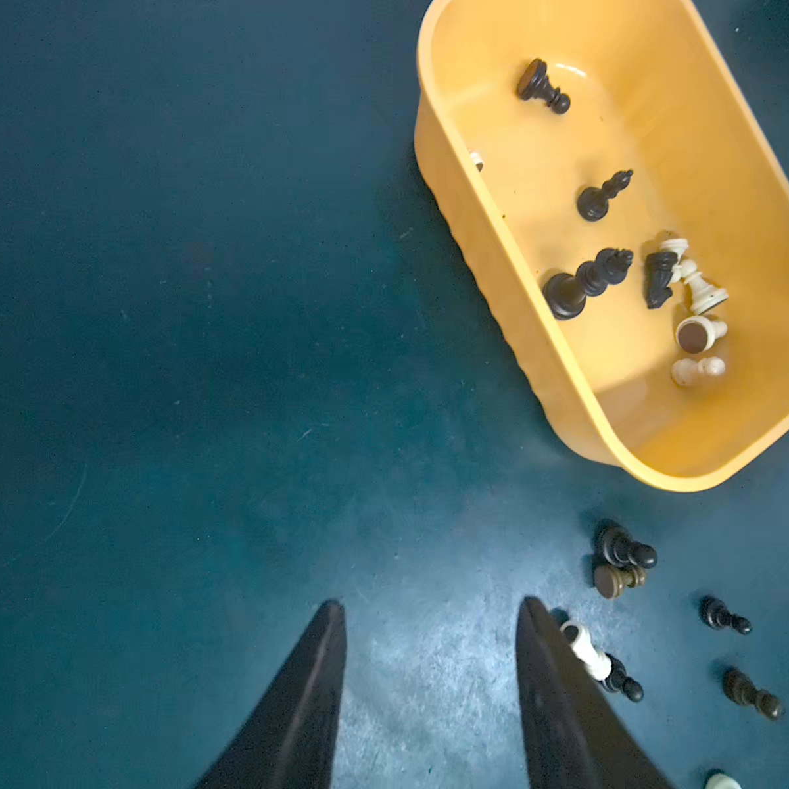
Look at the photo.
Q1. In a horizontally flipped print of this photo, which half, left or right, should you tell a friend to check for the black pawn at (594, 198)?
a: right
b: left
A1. b

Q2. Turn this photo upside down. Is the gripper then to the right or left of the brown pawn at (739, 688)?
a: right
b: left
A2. a

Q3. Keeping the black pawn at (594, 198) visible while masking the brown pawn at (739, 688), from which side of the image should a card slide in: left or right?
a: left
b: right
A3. b

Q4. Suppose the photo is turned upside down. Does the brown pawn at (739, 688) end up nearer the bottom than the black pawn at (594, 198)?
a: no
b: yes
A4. a

